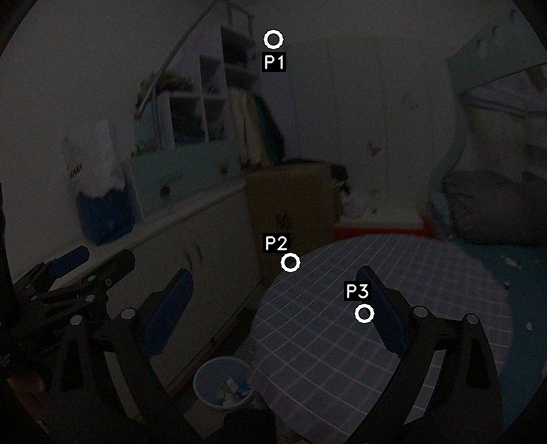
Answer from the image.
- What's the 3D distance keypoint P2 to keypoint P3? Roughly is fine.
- 98 centimeters
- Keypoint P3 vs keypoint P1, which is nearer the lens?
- keypoint P3
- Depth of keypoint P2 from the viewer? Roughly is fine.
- 131 centimeters
